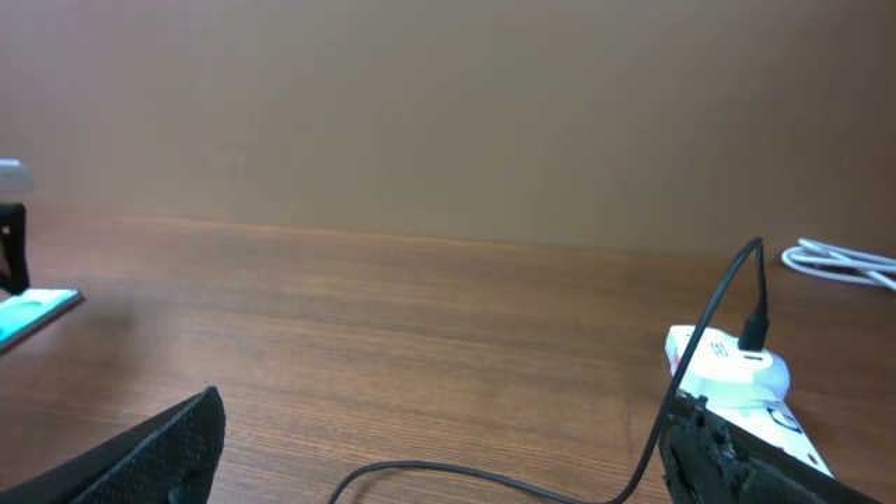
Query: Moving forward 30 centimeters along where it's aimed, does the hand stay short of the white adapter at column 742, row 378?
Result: No.
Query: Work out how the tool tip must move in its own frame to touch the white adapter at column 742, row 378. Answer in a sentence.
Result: The fingertips will meet the white adapter at column 742, row 378 after a gripper-frame move of 20.2 centimeters right, 13.4 centimeters down and 17.1 centimeters forward.
